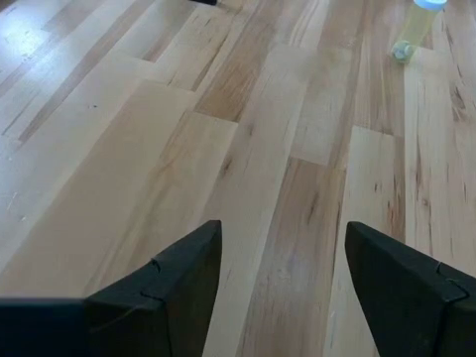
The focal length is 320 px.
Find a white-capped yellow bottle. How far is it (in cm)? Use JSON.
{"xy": [410, 34], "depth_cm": 29.9}
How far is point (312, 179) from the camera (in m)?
0.228
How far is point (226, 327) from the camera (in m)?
0.170
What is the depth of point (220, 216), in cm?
20.5
